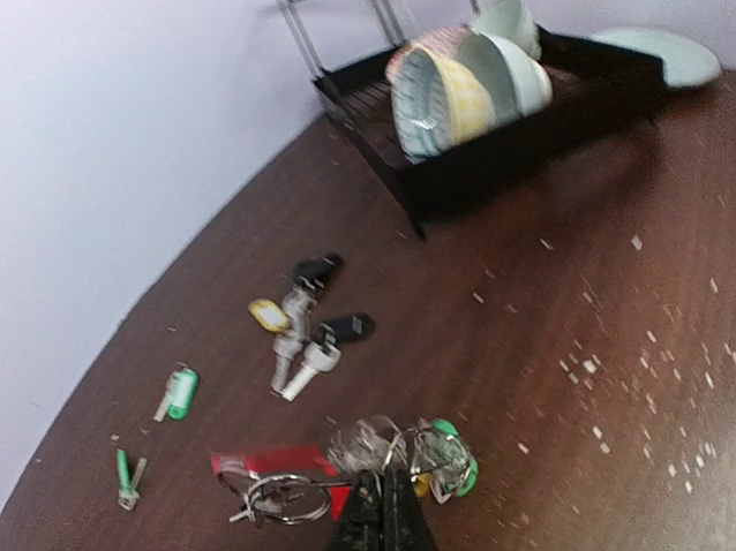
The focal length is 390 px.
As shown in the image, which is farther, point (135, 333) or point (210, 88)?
point (210, 88)

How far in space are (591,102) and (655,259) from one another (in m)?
0.129

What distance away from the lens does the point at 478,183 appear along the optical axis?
26.7 centimetres

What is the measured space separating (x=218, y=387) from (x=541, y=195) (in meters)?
0.319

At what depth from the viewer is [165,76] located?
1.429ft

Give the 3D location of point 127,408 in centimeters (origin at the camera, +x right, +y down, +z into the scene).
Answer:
(-26.1, 14.1, 34.7)

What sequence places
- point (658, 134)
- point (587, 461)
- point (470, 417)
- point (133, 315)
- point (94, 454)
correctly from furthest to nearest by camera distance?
point (133, 315) → point (94, 454) → point (658, 134) → point (470, 417) → point (587, 461)

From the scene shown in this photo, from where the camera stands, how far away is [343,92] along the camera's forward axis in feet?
1.874

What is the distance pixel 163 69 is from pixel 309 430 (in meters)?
0.490

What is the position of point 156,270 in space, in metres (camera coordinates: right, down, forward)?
(-0.302, -0.009, 0.499)

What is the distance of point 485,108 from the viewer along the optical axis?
27.2cm

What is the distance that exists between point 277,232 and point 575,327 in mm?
324

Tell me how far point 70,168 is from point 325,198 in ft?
1.101

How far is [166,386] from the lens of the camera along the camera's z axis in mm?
341

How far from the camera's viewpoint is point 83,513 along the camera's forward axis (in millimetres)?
276

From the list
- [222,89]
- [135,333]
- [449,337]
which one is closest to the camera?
[449,337]

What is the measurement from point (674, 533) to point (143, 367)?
0.479 metres

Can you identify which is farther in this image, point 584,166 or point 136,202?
point 136,202

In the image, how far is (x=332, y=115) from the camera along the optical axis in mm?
521

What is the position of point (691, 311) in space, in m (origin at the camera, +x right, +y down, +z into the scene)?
(0.199, 0.021, 0.181)

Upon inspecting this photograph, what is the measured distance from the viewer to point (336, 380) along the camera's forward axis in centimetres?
26.5

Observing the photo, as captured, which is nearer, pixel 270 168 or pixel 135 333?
pixel 135 333

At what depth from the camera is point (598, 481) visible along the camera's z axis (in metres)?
0.154
